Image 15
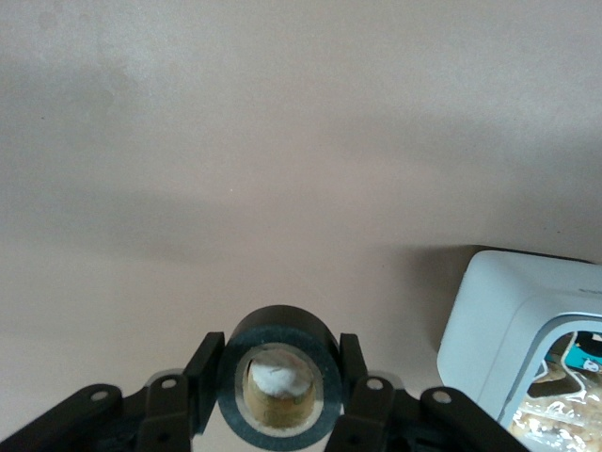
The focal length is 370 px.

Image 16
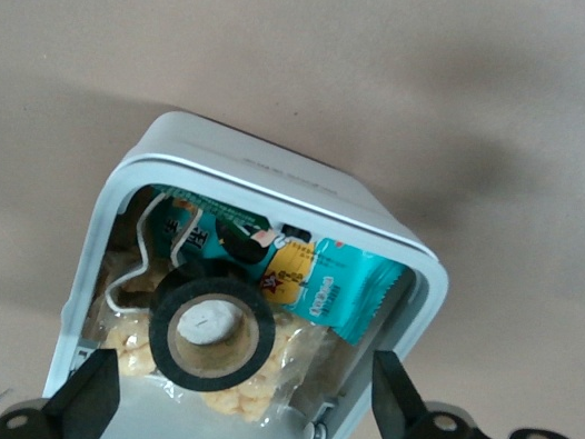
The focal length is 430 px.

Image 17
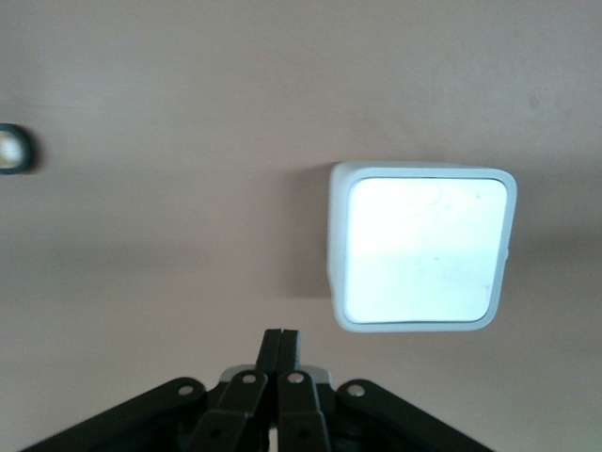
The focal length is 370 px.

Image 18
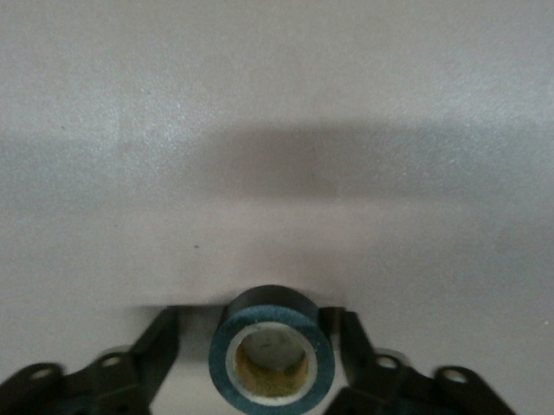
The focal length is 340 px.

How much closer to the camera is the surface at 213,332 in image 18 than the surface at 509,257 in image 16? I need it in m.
0.185 m
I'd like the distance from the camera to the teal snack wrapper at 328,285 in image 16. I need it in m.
around 0.190 m
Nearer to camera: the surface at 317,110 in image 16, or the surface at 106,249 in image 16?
the surface at 106,249 in image 16
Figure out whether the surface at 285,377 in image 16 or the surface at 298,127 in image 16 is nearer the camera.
the surface at 285,377 in image 16
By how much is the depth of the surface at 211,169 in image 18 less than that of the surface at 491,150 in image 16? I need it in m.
0.158 m
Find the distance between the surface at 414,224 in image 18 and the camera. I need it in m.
around 0.145 m
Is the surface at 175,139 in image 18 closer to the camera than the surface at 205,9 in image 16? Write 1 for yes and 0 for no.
1
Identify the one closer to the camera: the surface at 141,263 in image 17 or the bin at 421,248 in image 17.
the bin at 421,248 in image 17
